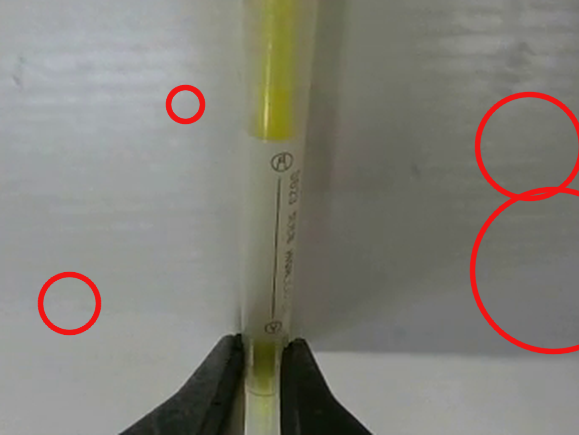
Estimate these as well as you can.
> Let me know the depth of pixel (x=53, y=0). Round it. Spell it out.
Ten centimetres
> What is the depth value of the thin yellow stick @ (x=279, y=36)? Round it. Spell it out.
Ten centimetres
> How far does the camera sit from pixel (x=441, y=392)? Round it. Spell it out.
Sixteen centimetres
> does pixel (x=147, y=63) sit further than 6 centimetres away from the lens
Yes
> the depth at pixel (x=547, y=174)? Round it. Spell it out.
Twelve centimetres
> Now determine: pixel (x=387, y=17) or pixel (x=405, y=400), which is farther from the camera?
Pixel (x=405, y=400)
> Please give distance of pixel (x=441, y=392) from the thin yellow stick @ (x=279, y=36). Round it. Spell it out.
Ten centimetres
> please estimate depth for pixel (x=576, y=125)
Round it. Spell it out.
Eleven centimetres
